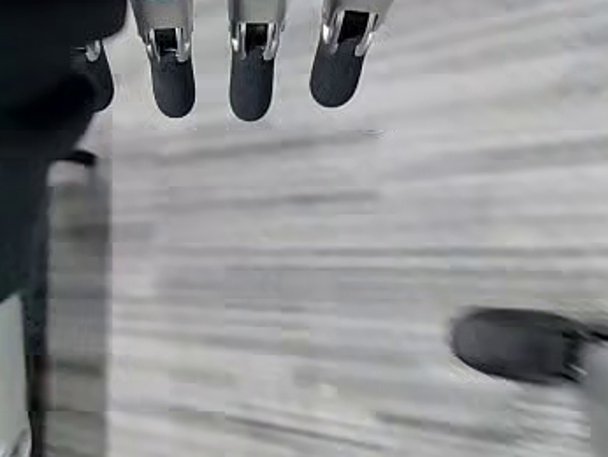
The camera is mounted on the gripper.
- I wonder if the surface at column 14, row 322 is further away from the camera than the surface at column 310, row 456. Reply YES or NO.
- NO.
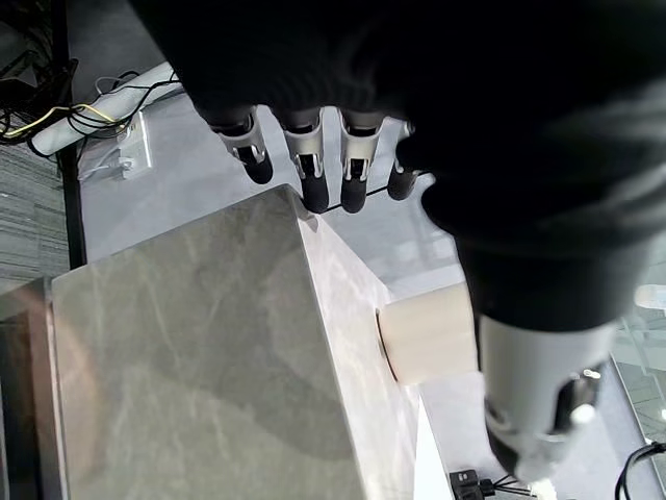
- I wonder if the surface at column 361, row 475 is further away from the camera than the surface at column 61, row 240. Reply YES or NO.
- NO.
